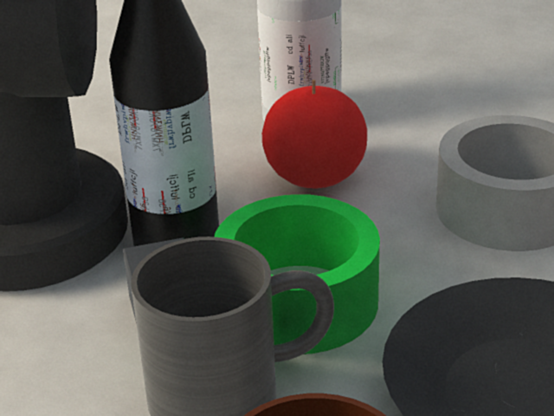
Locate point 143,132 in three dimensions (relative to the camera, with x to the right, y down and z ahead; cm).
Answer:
(-8.3, -4.7, 66.4)

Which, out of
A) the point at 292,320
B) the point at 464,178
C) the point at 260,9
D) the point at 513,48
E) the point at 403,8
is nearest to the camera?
the point at 292,320

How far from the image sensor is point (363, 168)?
0.811m

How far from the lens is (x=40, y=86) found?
2.097 feet

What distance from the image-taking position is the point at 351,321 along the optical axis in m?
0.637

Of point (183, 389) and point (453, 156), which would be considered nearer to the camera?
point (183, 389)

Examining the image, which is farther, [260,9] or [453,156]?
[260,9]

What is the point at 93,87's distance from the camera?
0.939 meters

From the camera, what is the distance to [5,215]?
694 mm

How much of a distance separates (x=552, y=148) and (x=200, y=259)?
0.955 feet

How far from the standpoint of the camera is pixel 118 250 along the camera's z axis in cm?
73.2

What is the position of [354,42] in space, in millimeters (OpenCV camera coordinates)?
(72, -154, 1000)

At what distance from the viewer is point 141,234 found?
713mm

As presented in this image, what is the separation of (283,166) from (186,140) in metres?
0.110

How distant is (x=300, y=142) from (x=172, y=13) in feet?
0.494

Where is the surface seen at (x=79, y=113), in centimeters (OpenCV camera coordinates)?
(-16.5, -7.9, 89.9)

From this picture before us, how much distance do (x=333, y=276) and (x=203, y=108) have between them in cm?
13.8

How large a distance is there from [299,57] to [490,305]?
27.1cm

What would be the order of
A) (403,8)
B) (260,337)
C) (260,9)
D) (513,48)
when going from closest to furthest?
(260,337) → (260,9) → (513,48) → (403,8)

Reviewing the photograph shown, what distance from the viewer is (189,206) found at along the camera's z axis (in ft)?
2.283

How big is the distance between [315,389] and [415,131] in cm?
30.7

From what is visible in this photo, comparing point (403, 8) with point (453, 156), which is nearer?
point (453, 156)

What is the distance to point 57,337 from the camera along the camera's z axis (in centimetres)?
65.7
